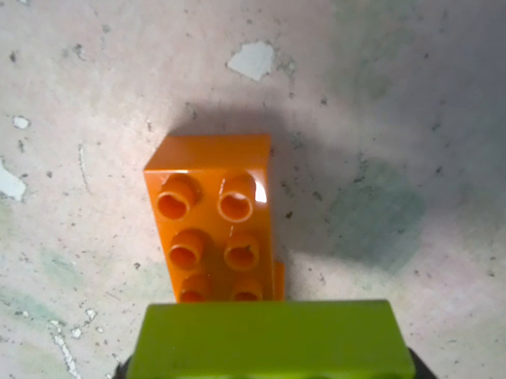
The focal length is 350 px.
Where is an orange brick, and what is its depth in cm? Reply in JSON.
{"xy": [206, 174], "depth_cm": 8.9}
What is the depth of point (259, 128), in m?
0.103
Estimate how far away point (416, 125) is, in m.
0.099
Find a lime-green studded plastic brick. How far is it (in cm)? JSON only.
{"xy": [248, 378], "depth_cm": 6.8}
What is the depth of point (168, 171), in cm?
8.9
